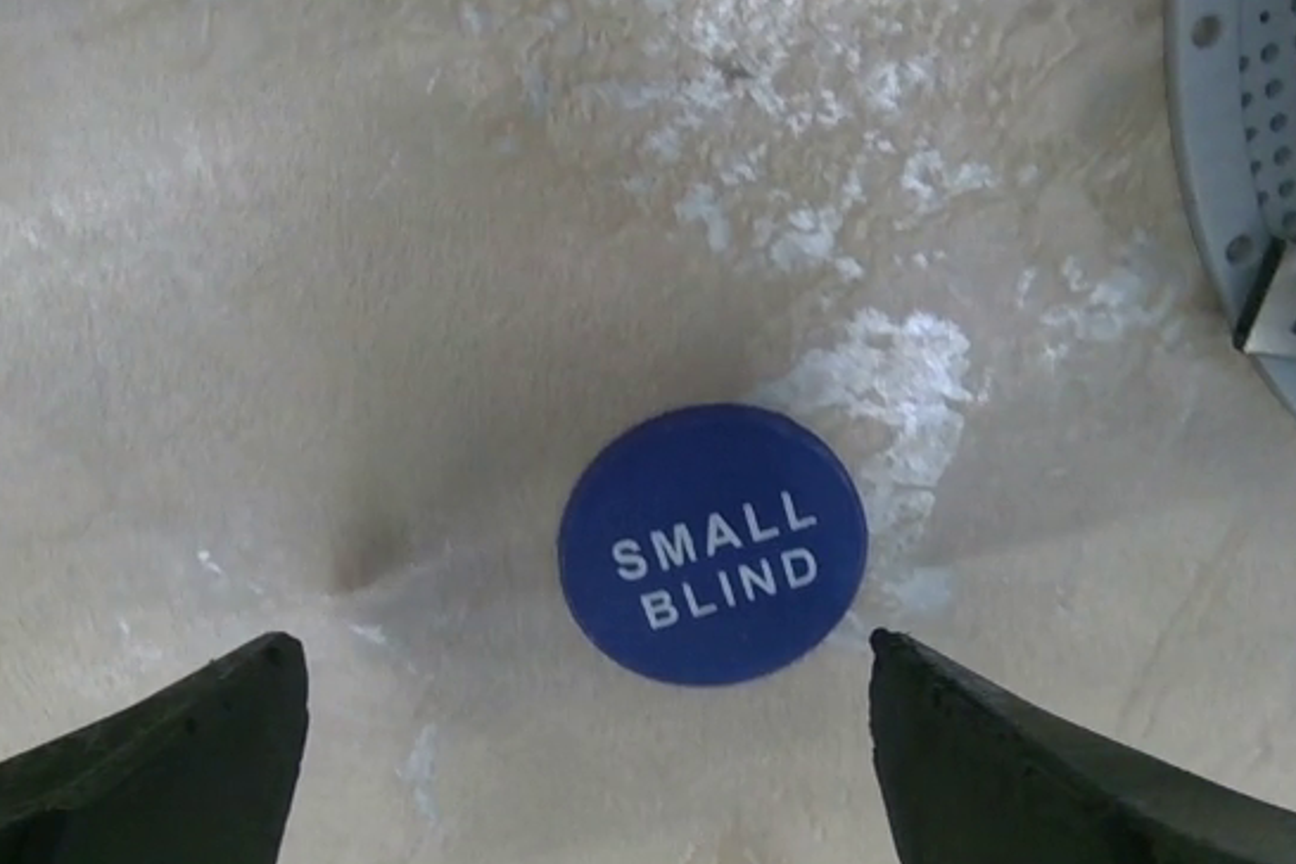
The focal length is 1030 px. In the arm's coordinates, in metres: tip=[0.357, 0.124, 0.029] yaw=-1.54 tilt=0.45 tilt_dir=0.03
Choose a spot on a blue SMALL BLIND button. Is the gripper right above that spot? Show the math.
Blue SMALL BLIND button: at (718, 521)
Where the gripper would land: (588, 632)
Error right in the image ≈ 0.019 m
Error up in the image ≈ 0.019 m
Image right, in the arm's axes = (cos(yaw), sin(yaw)) = (cos(-1.54), sin(-1.54)) = (0.031, -1.000)
Image up, in the arm's axes = (-sin(yaw), cos(yaw)) = (1.000, 0.031)
Move = error right · image right + error up · image up = 0.019 · (0.031, -1.000) + 0.019 · (1.000, 0.031) = (0.020, -0.018) m
New position = tip + move = (0.357, 0.124) + (0.020, -0.018) = (0.377, 0.106) m
Length of the move = √(0.020² + (-0.018)²) = 0.027 m
Lined up (within 0.02 m)? 0.027 ≥ 0.02, so no
